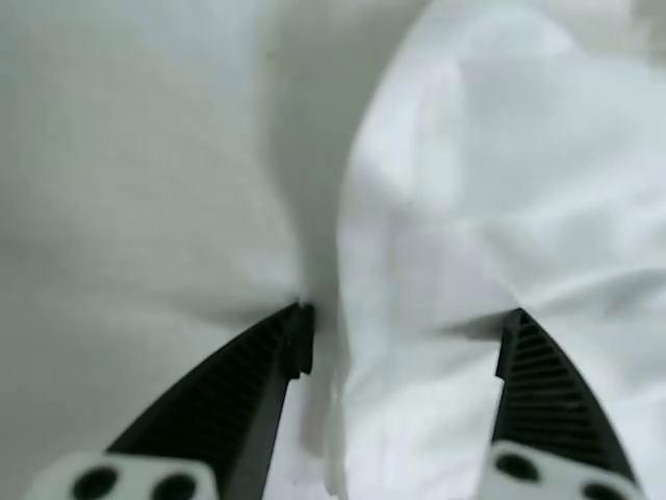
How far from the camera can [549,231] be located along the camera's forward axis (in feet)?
0.43

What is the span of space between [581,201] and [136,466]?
0.12 metres

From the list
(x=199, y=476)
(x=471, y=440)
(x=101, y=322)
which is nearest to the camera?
(x=199, y=476)

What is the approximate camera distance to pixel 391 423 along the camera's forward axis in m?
0.15

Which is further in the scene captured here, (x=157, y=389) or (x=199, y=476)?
(x=157, y=389)

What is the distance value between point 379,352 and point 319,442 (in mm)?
47

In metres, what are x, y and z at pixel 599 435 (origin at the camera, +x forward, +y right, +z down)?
(0.084, 0.048, 0.033)

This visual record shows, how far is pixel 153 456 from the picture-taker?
0.08 meters

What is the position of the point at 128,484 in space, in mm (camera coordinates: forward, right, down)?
(71, -31, 35)

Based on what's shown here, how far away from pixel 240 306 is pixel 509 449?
0.272 ft

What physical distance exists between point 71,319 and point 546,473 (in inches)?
4.70

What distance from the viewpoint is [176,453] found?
81mm

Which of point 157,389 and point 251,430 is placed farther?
point 157,389

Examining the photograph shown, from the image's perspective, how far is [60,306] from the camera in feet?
0.42

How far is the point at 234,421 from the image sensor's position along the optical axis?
0.09 meters

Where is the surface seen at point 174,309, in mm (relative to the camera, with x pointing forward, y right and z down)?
(134, -45, 17)

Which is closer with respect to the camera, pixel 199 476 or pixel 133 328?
pixel 199 476

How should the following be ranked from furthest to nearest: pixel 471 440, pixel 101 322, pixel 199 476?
pixel 471 440, pixel 101 322, pixel 199 476

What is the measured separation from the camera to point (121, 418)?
14.7 cm

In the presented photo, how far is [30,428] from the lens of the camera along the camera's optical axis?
0.473ft

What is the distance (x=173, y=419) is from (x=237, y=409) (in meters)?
0.01

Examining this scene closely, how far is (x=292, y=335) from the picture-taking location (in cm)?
11.9
